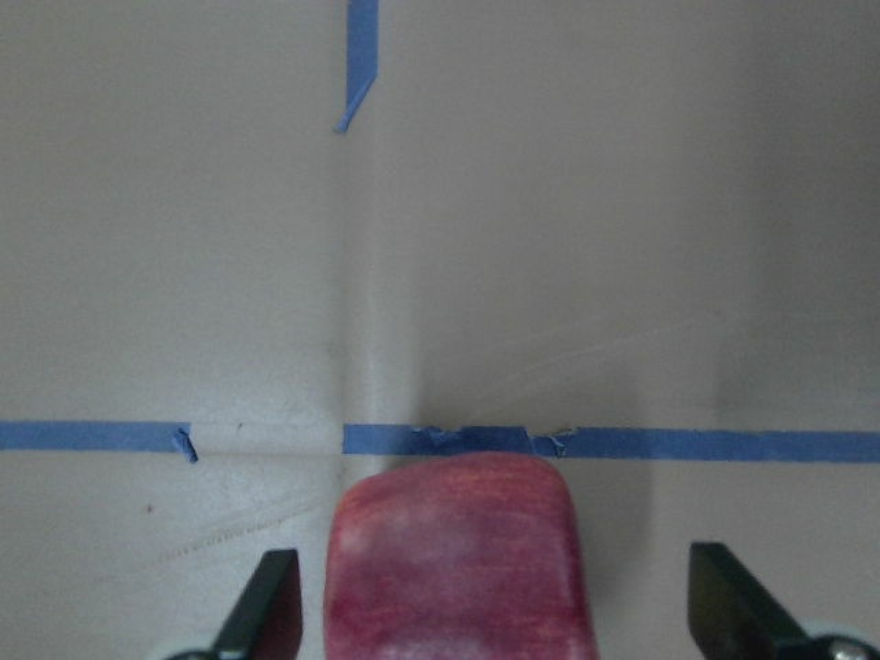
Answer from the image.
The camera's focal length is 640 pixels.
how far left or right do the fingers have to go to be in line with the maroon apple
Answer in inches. 0.4 inches to the left
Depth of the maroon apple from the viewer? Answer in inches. Around 5.9 inches
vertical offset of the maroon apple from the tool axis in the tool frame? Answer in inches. 0.2 inches up
